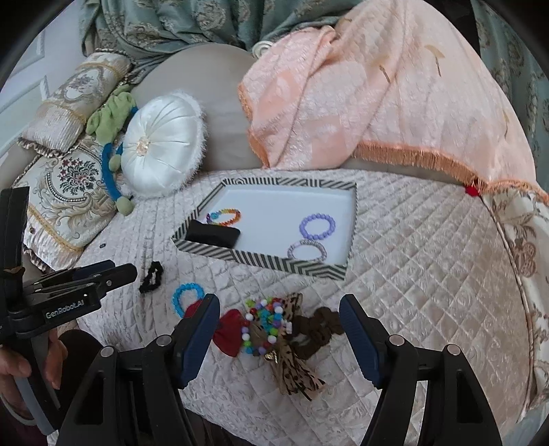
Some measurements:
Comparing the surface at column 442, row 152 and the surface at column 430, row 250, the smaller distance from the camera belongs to the surface at column 430, row 250.
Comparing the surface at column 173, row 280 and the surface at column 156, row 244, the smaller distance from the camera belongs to the surface at column 173, row 280.
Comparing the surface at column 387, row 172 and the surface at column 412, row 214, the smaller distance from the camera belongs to the surface at column 412, row 214.
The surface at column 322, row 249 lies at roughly 34 centimeters from the camera.
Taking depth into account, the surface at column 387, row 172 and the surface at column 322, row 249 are 35 centimeters apart.
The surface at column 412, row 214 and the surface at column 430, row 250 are 10 centimeters apart.
